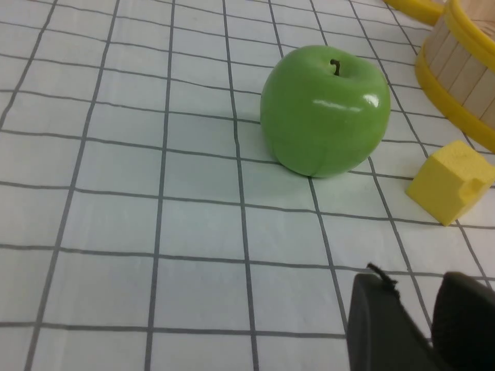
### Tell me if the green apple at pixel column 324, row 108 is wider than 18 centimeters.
No.

